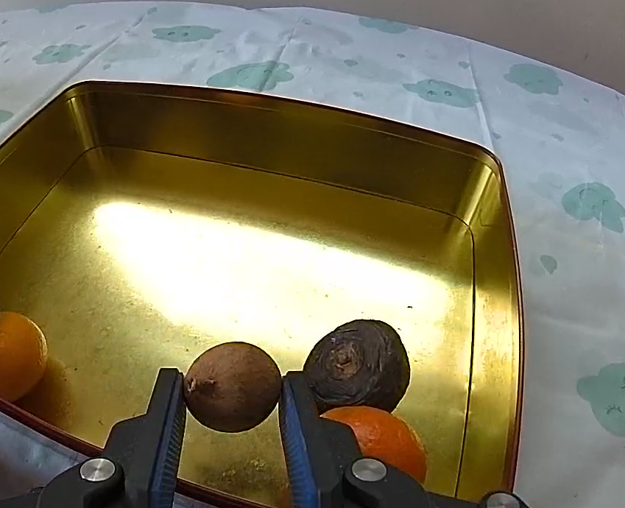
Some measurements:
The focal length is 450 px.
(1) How far does the brown round fruit @ [233, 386] lie from the point of view of this shot? [cm] Tell me briefly.
Solution: 10.5 centimetres, roughly.
(2) Determine whether pixel [366, 51] is positioned farther from the camera than pixel [461, 463]. (Y/N)
Solution: Y.
(3) whats closer to the camera pixel [196, 224] or pixel [509, 361]
Answer in a sentence.
Solution: Pixel [509, 361] is in front.
(4) What distance is there between the brown round fruit @ [233, 386] and pixel [366, 51]? [cm] Tell me briefly.
Solution: About 35.3 centimetres apart.
(5) Tell me the distance from the viewpoint to pixel [549, 205]. [cm] Tell me briefly.
Solution: About 26.3 centimetres from the camera.
